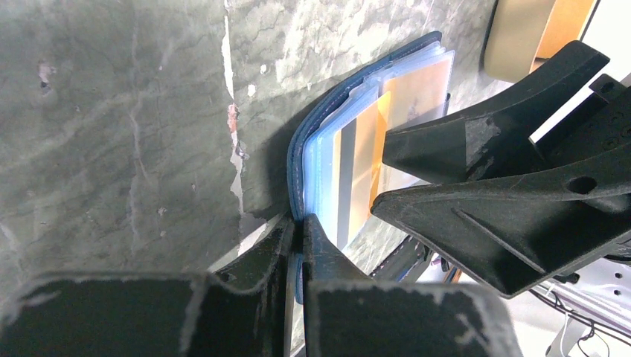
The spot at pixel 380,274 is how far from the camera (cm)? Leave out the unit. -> 32.4
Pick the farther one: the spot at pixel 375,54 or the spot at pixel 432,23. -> spot at pixel 432,23
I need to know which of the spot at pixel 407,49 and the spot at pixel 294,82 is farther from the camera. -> spot at pixel 407,49
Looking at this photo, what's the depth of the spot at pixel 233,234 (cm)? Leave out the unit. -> 13.8
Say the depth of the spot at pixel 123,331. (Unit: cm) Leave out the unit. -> 3.1
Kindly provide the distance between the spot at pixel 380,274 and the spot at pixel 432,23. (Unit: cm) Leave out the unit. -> 23.0
